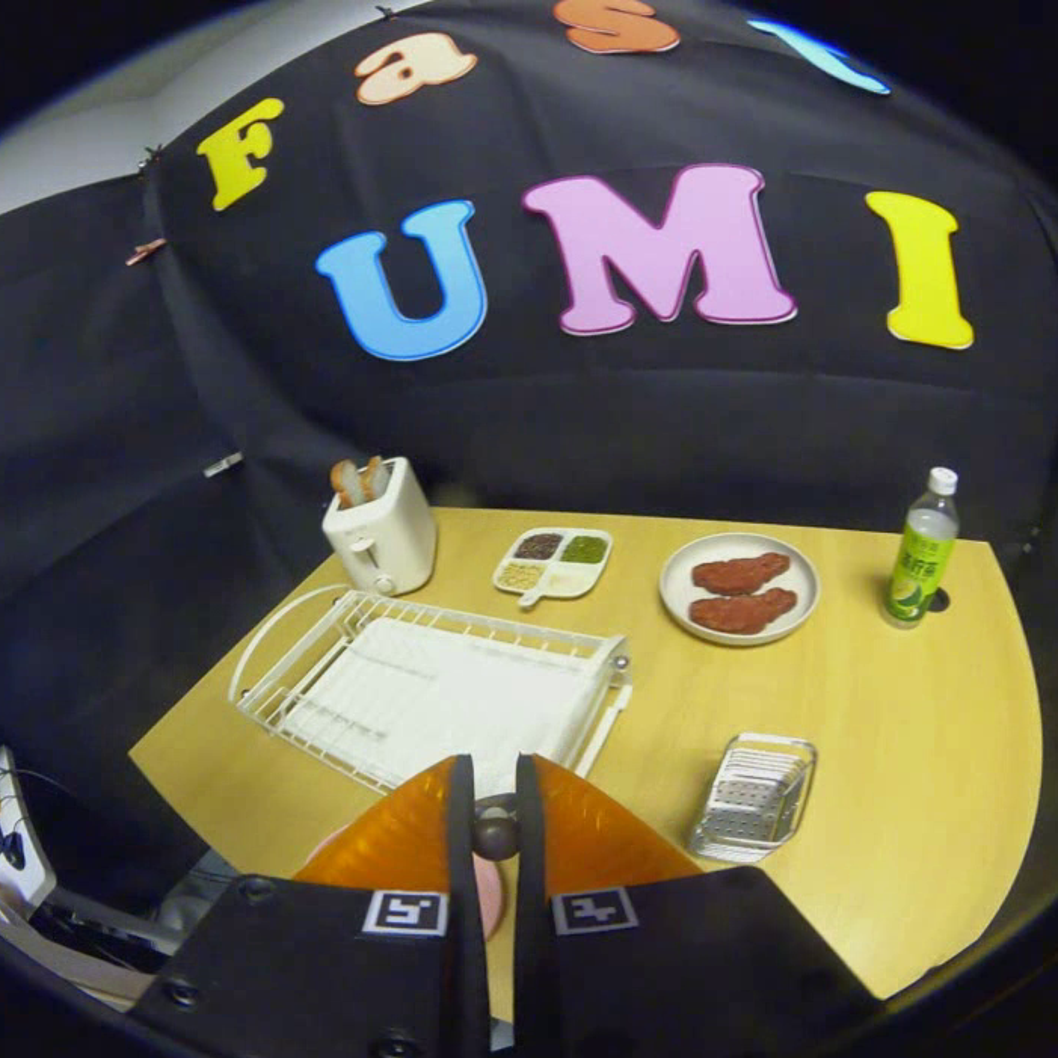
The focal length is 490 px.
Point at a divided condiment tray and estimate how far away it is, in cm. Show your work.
Pixel: (553, 563)
Edge pixels: (498, 567), (604, 567)
Size in the image = 604 - 498 = 106 px
Physical size: about 15.8 cm
Depth = focal length * physical size / size in the image = 490 * 15.8 / 106 = 73.0 cm
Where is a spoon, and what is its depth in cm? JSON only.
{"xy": [494, 833], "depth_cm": 10.4}
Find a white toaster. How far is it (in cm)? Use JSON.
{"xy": [378, 532], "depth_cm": 68.9}
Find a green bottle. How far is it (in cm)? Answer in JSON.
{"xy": [924, 551], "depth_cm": 37.7}
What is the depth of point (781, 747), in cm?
34.9
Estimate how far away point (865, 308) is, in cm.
46.7
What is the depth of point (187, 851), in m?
0.885
